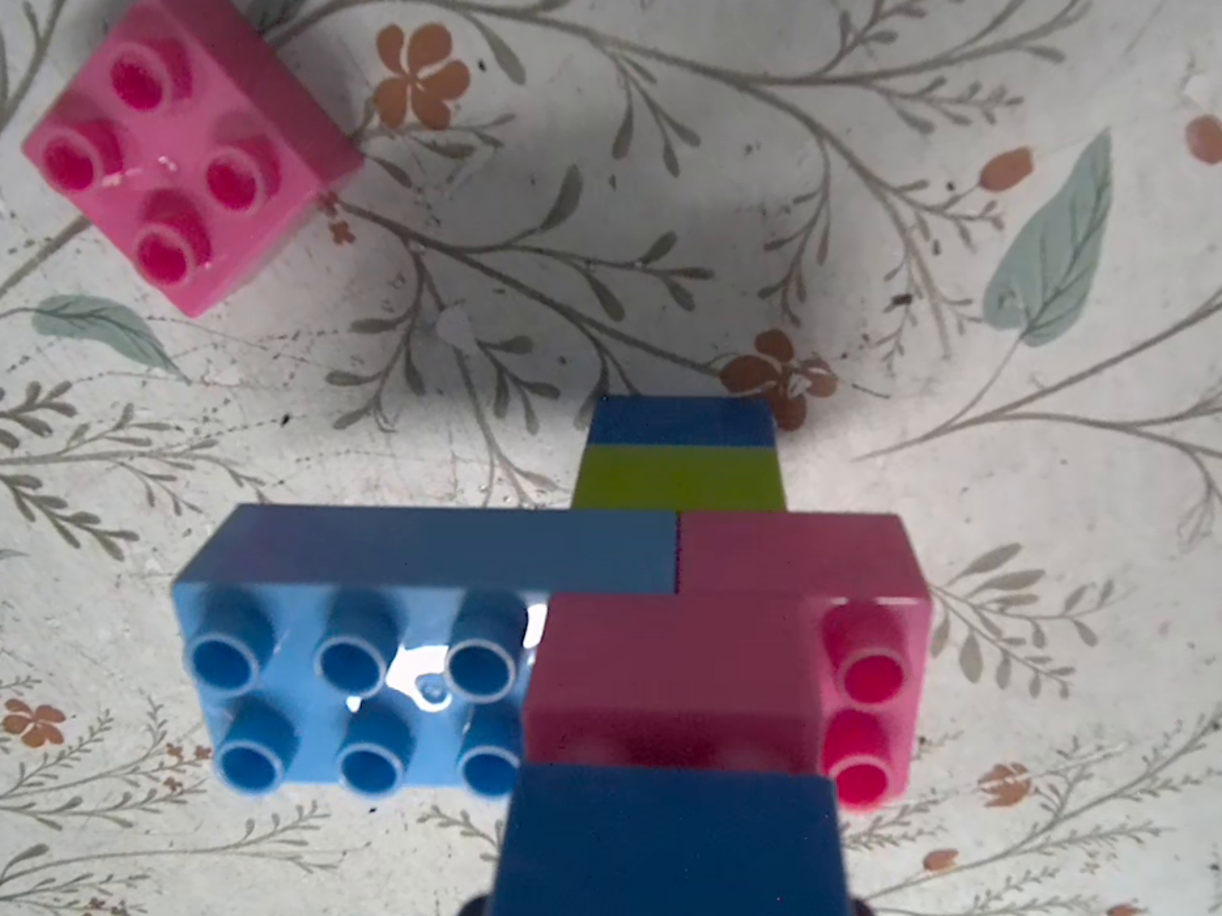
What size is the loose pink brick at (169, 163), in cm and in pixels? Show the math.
True size: about 3.6 cm
Edge pixels: (101, 232), (276, 57)
Size in the image = sqrt((276 - 101)^2 + (232 - 57)^2) = 247 px
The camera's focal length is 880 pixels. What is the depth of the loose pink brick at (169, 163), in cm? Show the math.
Distance from the camera = focal length * true size / size in the image = 880 * 3.6 / 247 = 12.8 cm
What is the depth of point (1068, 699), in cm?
18.5
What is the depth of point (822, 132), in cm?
14.0
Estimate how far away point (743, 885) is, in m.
0.08
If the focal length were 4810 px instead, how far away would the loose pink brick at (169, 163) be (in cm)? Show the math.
Distance from the camera = focal length * true size / size in the image = 4810 * 3.6 / 247 = 70.1 cm
